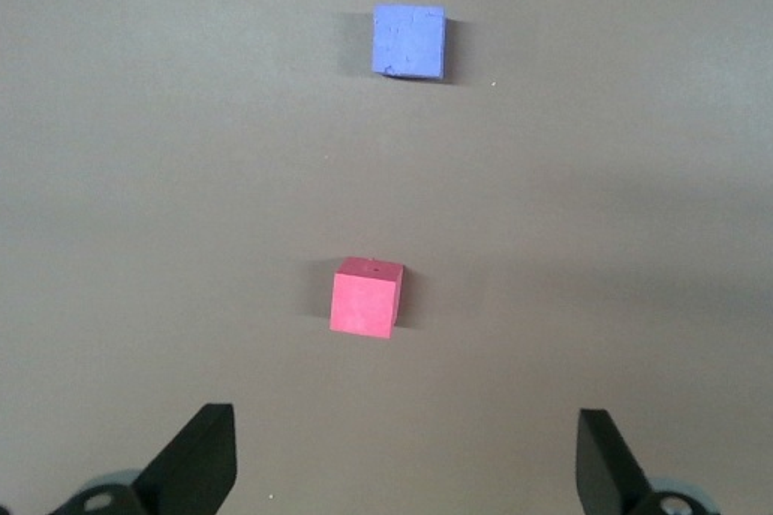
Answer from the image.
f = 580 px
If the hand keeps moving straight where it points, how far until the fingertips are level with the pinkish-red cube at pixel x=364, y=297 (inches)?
About 15.4in.
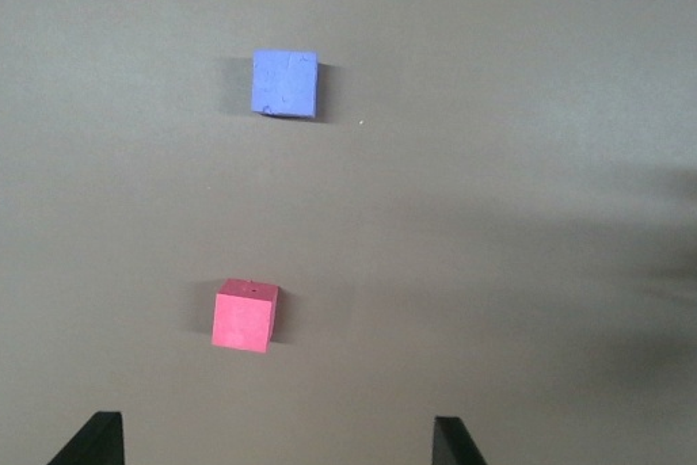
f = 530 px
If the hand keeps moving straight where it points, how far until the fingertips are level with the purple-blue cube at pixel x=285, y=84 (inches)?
About 14.3in.
